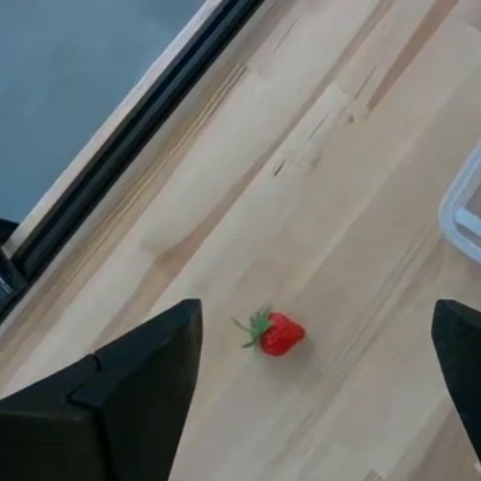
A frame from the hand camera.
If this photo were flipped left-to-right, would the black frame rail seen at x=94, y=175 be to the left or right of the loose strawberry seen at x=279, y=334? Right.
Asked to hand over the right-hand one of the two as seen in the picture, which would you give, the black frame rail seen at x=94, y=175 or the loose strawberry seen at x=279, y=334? The loose strawberry.
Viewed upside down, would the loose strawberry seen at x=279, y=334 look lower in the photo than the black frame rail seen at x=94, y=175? No.
